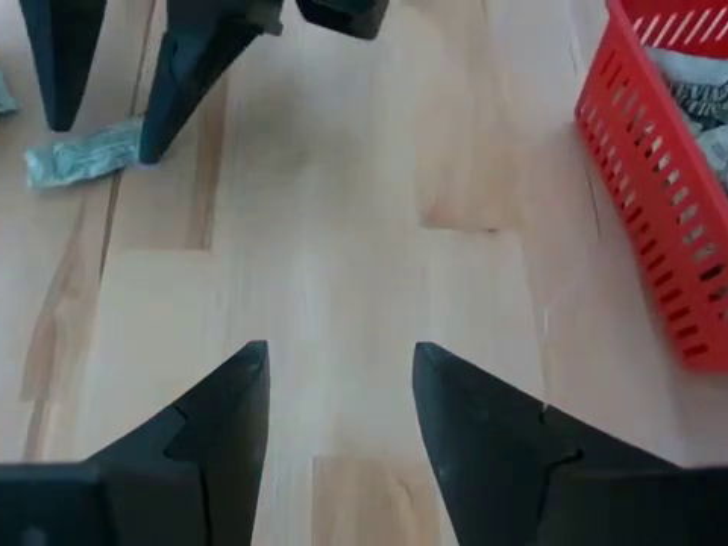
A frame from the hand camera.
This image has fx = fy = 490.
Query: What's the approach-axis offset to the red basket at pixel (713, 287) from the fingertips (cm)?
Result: 5.4 cm.
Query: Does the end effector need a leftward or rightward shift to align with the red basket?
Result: Right.
